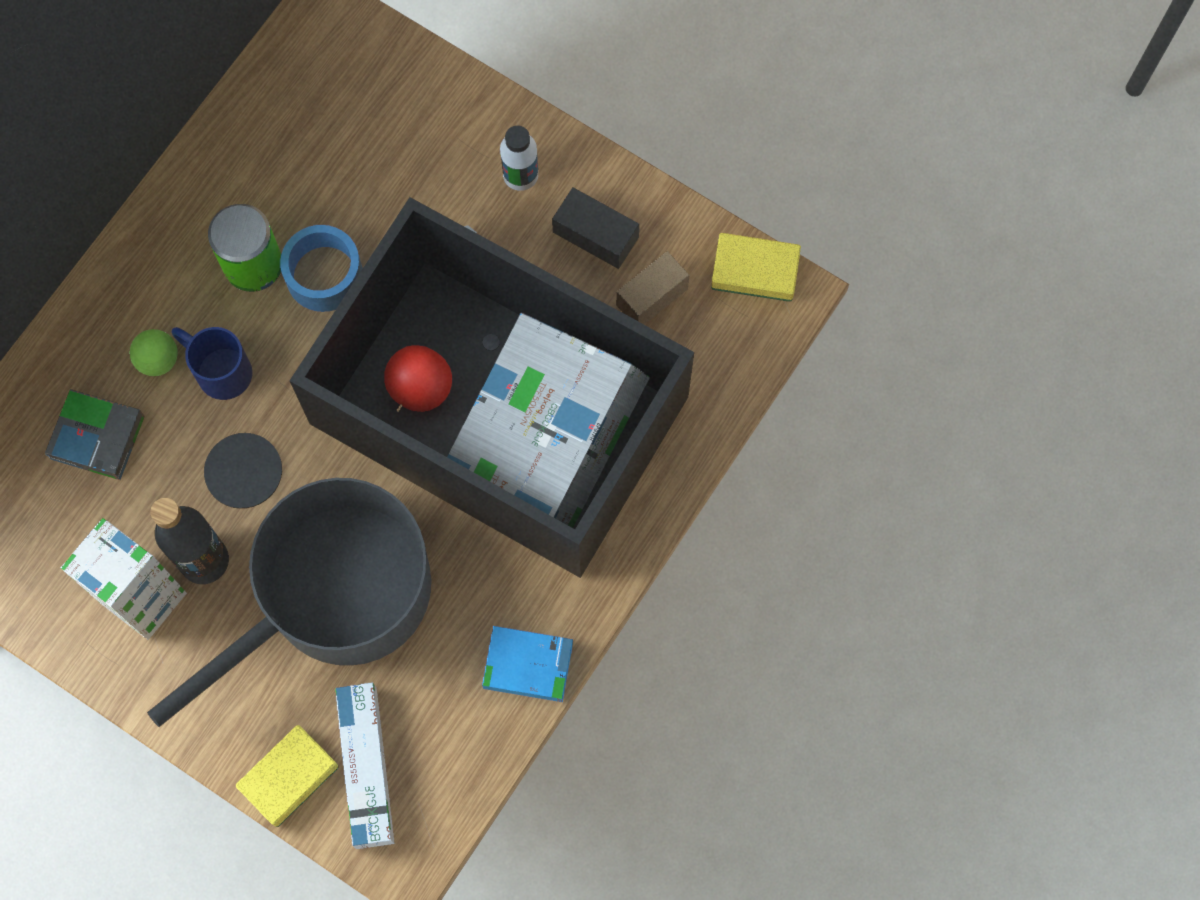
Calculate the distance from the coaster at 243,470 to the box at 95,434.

about 18 cm

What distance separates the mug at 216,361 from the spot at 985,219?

about 132 cm

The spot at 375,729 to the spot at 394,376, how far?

about 41 cm

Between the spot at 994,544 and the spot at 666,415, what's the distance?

about 88 cm

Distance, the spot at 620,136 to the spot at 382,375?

about 92 cm

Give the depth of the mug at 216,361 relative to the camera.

about 252 cm

